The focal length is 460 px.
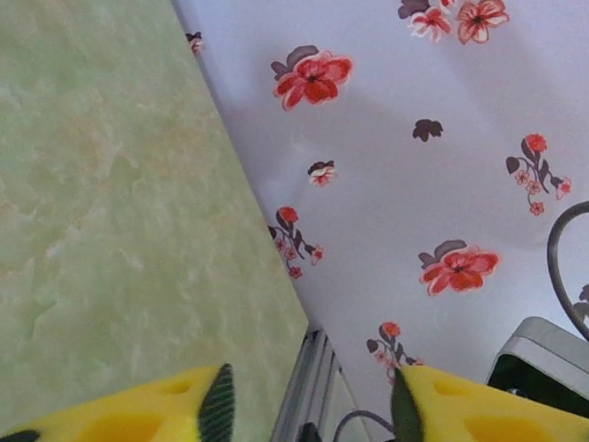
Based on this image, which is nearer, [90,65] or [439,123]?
[90,65]

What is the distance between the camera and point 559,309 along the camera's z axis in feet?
2.228

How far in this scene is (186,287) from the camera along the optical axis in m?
0.399

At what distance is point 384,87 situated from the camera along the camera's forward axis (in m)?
0.647

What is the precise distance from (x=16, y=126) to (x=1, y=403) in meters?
0.160

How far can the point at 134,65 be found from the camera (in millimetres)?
452

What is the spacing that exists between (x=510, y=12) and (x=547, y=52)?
75 mm

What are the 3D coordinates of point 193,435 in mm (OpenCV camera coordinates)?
(-15, 31, 67)

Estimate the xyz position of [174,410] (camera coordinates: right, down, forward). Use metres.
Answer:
(-0.018, 0.029, 0.070)

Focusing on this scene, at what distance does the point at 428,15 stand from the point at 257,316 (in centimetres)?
46.3

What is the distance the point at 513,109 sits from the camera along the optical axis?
627 mm

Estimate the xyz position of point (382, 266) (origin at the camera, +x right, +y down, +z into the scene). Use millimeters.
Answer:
(137, 71, 707)

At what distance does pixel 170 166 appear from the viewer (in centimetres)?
45.0

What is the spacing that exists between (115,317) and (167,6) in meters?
0.454

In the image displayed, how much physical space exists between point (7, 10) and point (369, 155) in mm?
477

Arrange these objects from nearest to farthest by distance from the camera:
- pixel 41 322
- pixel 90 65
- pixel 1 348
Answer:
pixel 1 348 < pixel 41 322 < pixel 90 65

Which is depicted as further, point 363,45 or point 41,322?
point 363,45

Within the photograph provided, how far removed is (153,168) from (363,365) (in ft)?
1.643

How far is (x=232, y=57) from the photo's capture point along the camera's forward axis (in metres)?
0.671

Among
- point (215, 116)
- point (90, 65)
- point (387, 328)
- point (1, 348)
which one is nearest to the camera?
point (1, 348)

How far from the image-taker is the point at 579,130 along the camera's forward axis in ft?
2.028

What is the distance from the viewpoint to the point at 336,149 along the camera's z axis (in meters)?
0.678

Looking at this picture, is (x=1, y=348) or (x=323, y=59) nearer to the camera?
(x=1, y=348)
